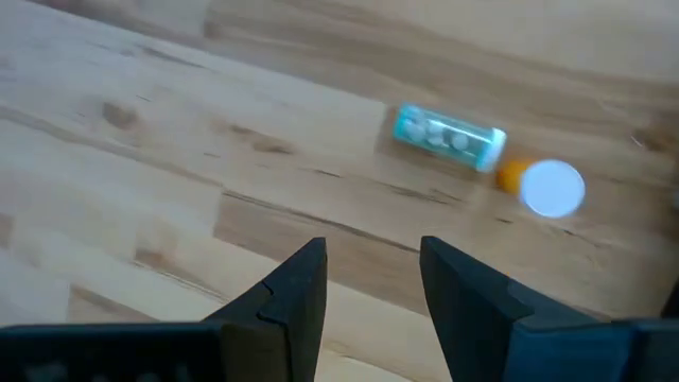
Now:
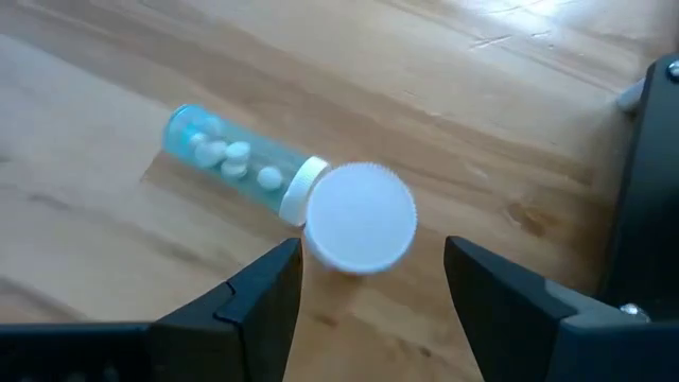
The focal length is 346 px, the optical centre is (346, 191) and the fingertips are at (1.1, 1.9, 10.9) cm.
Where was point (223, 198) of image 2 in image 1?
[428, 157]
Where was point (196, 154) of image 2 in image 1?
[409, 134]
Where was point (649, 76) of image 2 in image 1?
out of view
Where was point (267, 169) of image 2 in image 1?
[458, 137]
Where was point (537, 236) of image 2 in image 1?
[657, 151]
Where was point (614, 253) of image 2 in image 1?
out of view
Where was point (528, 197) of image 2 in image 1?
[653, 124]
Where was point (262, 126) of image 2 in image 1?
[445, 104]
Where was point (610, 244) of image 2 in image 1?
out of view
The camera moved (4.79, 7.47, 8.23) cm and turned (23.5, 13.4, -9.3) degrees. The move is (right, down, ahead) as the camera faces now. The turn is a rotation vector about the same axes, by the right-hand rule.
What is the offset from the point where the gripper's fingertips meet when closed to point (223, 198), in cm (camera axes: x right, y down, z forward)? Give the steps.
Match in image 1: (428, 157)
Lens distortion: small
Corrected for the turn = (428, 157) rotated by (-23.5, -13.4, 9.3) degrees = (339, 309)
Parallax in x = 339 − 223 = 116 px
Pixels from centre = 339 − 346 = -7 px
Depth = (focal length × move right − pixels from centre × move ahead) ÷ parallax = (346 × 4.79 − (-7) × 8.23) ÷ 116 = (1657.34 − (-57.61)) ÷ 116 = 1714.95 ÷ 116 = 14.8 cm
Right of the camera = (x − centre x) × depth ÷ focal length = (223 − 346) × 14.8 ÷ 346 = -5.3 cm
Down from the camera = (y − centre y) × depth ÷ focal length = (198 − 191) × 14.8 ÷ 346 = 0.3 cm
Offset = (right, down, depth) − fingertips = (-5.3, 0.3, 14.8) − (1.1, 1.9, 10.9) = (-6.4, -1.6, 3.9) cm
Is that point where the fingertips would close? no
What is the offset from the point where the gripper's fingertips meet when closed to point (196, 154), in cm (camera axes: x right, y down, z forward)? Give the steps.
Match in image 1: (409, 134)
Lens distortion: small
Corrected for the turn = (409, 134) rotated by (-23.5, -13.4, 9.3) degrees = (324, 282)
Parallax in x = 324 − 196 = 128 px
Pixels from centre = 324 − 346 = -22 px
Depth = (focal length × move right − pixels from centre × move ahead) ÷ parallax = (346 × 4.79 − (-22) × 8.23) ÷ 128 = (1657.34 − (-181.06)) ÷ 128 = 1838.4 ÷ 128 = 14.4 cm
Right of the camera = (x − centre x) × depth ÷ focal length = (196 − 346) × 14.4 ÷ 346 = -6.2 cm
Down from the camera = (y − centre y) × depth ÷ focal length = (154 − 191) × 14.4 ÷ 346 = -1.5 cm
Offset = (right, down, depth) − fingertips = (-6.2, -1.5, 14.4) − (1.1, 1.9, 10.9) = (-7.3, -3.4, 3.5) cm
Is that point where the fingertips would close? no
